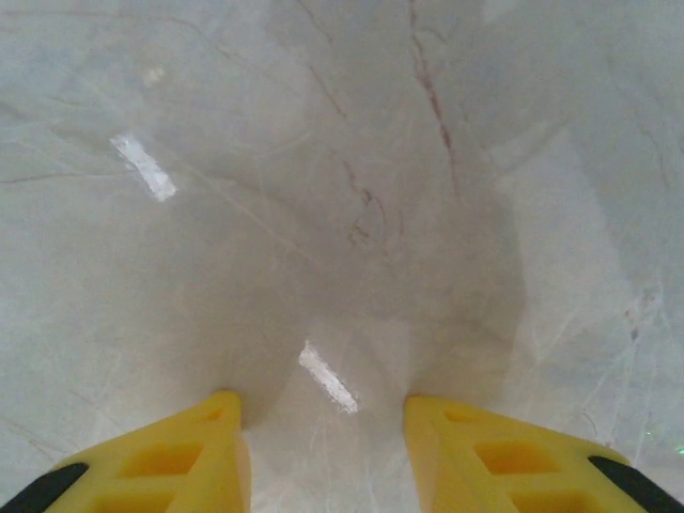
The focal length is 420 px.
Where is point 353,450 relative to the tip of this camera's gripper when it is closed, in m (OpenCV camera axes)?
(0.003, 0.008, 0.000)

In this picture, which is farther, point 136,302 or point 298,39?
point 136,302

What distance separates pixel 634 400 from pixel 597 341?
18mm

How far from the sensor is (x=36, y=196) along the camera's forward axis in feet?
0.23

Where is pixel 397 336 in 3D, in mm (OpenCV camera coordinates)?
(12, 15, 79)

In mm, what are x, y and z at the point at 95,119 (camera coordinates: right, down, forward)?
(-37, -21, 63)

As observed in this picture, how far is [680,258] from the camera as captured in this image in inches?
2.68

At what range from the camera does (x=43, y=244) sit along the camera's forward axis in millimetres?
75

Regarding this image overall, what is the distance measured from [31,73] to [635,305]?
104 millimetres

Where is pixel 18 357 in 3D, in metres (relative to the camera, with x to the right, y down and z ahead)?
(-0.068, 0.021, 0.089)

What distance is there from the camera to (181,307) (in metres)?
0.08

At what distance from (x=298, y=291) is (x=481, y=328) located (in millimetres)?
34

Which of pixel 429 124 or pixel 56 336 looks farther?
pixel 56 336

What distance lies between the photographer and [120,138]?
6.4 cm

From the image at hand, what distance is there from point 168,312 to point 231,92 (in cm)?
4.3

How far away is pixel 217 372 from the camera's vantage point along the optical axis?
0.285 feet

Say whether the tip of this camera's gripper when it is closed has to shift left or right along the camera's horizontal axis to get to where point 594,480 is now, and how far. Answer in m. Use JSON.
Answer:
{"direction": "right", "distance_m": 0.035}

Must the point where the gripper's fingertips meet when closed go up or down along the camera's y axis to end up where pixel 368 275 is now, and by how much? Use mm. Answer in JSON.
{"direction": "up", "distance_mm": 32}

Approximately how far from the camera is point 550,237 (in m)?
0.07

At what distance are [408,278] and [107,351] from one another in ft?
0.21

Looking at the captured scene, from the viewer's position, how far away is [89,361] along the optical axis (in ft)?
0.29

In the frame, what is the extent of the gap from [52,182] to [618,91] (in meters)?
0.09

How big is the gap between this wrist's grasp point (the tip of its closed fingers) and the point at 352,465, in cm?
1.3

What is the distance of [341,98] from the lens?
0.196 ft

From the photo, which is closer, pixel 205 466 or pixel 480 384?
pixel 205 466
